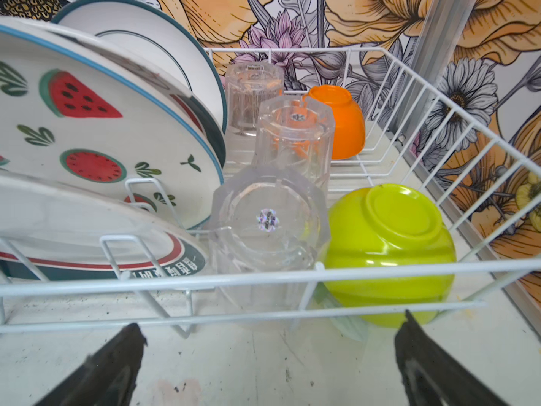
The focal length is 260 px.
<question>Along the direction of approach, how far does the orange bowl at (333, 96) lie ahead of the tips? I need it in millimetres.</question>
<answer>277 millimetres or so.</answer>
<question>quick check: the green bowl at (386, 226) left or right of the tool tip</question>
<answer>Pretty sure it's right.</answer>
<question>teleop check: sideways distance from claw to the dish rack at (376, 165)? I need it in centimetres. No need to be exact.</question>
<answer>Roughly 16 centimetres to the right.</answer>
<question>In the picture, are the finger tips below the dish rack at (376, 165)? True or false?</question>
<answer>True.</answer>
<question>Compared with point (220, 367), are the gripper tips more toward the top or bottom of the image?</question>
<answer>The gripper tips are closer to the top edge than point (220, 367).</answer>
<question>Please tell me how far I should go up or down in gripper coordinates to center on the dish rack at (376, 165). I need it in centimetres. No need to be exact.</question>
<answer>Shift 5 centimetres down.</answer>
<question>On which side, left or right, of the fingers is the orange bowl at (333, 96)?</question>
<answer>Right, no doubt.</answer>
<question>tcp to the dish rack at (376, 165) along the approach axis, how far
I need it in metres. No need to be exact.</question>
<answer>Looks like 0.28 metres.</answer>
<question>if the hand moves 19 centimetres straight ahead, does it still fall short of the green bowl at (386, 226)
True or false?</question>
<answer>false</answer>
